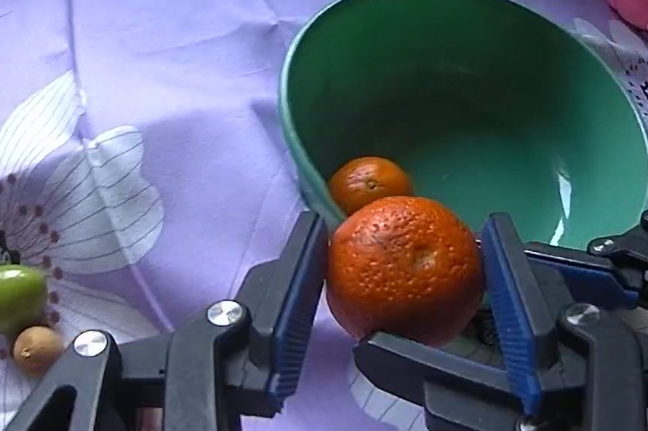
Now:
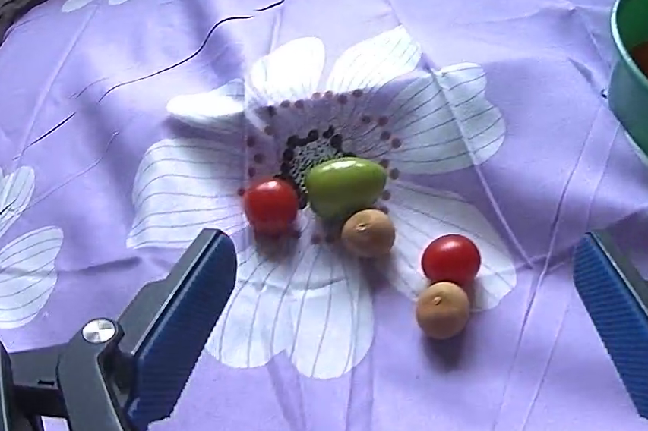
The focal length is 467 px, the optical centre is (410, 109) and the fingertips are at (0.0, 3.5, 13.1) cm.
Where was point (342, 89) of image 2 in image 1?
out of view
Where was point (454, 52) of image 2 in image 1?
[120, 107]
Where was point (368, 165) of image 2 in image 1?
[26, 273]
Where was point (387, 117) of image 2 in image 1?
[42, 206]
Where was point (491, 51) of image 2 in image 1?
[162, 101]
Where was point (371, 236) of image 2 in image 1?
[36, 362]
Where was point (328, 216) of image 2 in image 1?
[3, 331]
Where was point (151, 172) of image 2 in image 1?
out of view
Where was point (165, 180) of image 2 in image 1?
out of view
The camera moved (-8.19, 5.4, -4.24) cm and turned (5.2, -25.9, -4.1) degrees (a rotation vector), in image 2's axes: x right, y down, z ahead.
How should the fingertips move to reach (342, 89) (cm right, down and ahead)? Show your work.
Same point in image 1: out of view, so can't triangulate
Estimated depth: about 29.3 cm
Right of the camera = (x - centre x) * depth / focal length = (342 - 410) * 29.3 / 467 = -4.3 cm
Down from the camera = (y - centre y) * depth / focal length = (89 - 109) * 29.3 / 467 = -1.3 cm
Offset = (right, down, depth) - fingertips = (-4.3, -1.3, 29.3) - (0.0, 3.5, 13.1) = (-4.3, -4.8, 16.2) cm
Between the fingers? no
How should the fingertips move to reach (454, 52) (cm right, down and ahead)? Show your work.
Same point in image 1: (120, 107)
Lens distortion: too large to triangulate
Estimated depth: about 31.9 cm
Right of the camera = (x - centre x) * depth / focal length = (454 - 410) * 31.9 / 467 = 3.0 cm
Down from the camera = (y - centre y) * depth / focal length = (52 - 109) * 31.9 / 467 = -3.9 cm
Offset = (right, down, depth) - fingertips = (3.0, -3.9, 31.9) - (0.0, 3.5, 13.1) = (3.0, -7.4, 18.8) cm
Between the fingers? no
